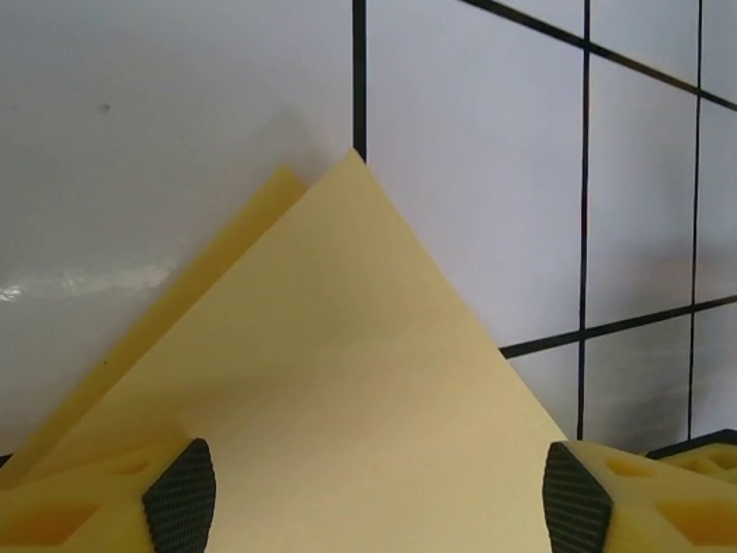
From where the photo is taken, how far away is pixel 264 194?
113mm

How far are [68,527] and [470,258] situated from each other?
4.45 inches

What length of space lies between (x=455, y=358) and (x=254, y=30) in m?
0.10

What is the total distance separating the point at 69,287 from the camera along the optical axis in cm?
9.1

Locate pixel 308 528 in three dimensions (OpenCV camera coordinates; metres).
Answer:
(-0.013, 0.055, 0.123)

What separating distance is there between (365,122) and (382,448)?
0.256 feet

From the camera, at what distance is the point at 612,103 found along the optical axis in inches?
7.90

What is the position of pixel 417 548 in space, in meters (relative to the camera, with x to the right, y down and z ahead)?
(0.013, 0.071, 0.146)

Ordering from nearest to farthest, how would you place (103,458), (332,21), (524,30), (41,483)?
1. (41,483)
2. (103,458)
3. (332,21)
4. (524,30)

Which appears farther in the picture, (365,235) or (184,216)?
(365,235)

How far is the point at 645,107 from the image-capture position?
8.55 inches

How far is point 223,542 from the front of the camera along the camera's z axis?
109 mm

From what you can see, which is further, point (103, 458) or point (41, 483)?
point (103, 458)

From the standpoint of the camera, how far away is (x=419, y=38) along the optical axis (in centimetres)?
13.7

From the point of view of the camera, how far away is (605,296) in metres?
0.20

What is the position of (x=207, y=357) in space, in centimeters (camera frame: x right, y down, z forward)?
(-3.1, 1.5, 10.6)

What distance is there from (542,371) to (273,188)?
0.368 ft

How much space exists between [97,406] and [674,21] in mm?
258

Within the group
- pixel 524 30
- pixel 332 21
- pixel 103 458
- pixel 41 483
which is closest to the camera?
pixel 41 483

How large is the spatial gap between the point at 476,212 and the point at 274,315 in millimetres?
69

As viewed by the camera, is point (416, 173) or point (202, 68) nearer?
point (202, 68)

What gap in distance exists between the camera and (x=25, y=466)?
0.09 m

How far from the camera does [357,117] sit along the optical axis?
127 millimetres
